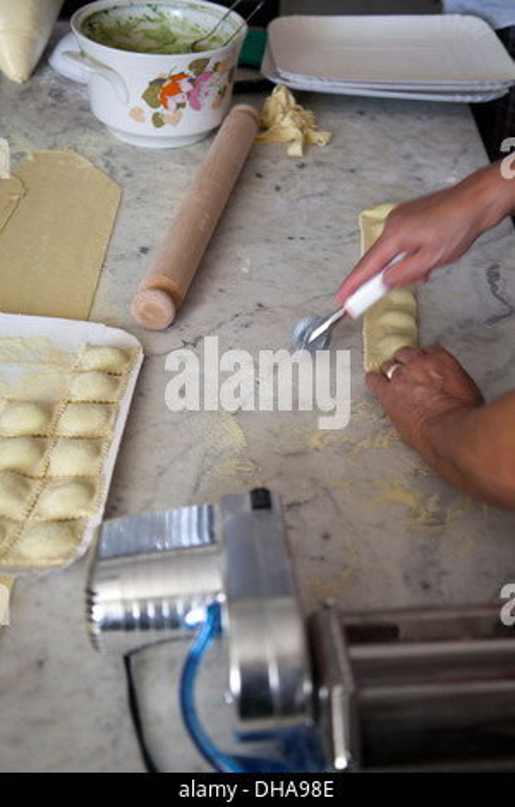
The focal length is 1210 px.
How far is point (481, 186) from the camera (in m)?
1.219
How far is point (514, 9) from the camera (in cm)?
172.8
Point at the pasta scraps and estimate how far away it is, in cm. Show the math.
Position in the image: (289, 122)
Opposite edges: (265, 102), (325, 145)
Size in the image = √((325 − 265)² + (145 − 102)²) = 74 px
Actual size ≈ 9.6 cm
Distance from the camera = focal length × actual size ÷ size in the image = 1210 × 9.6 ÷ 74 = 157.0 cm
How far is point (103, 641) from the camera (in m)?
0.942
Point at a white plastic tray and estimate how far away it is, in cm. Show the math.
Position in the image: (378, 88)
Opposite edges: (261, 72), (505, 93)
Size in the image = √((505 − 261)² + (93 − 72)²) = 245 px
Actual size ≈ 32.3 cm
Distance from the camera = focal length × actual size ÷ size in the image = 1210 × 32.3 ÷ 245 = 159.5 cm
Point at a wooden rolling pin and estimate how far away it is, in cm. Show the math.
Position in the image: (194, 222)
Opposite edges: (145, 327), (249, 107)
Size in the image = √((249 − 145)² + (327 − 107)²) = 243 px
Actual size ≈ 26.8 cm
Distance from the camera = focal length × actual size ÷ size in the image = 1210 × 26.8 ÷ 243 = 133.4 cm
